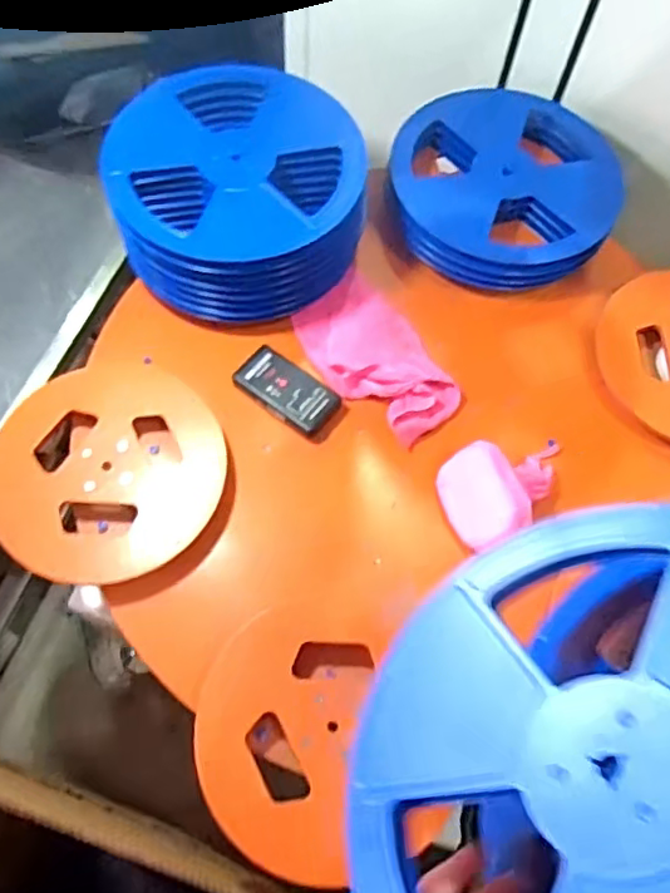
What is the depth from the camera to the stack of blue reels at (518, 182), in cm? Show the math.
Opposite edges: (389, 186), (624, 186)
Physical span across the view: about 33.4 cm
Apparent span = 624 - 389 = 235 px
Focal length: about 710 px
Distance from the camera = focal length * physical span / apparent span = 710 * 33.4 / 235 = 100.9 cm
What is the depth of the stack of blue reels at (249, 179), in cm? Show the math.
Opposite edges: (99, 176), (367, 176)
Physical span across the view: about 35.7 cm
Apparent span = 367 - 99 = 268 px
Distance from the camera = focal length * physical span / apparent span = 710 * 35.7 / 268 = 94.6 cm
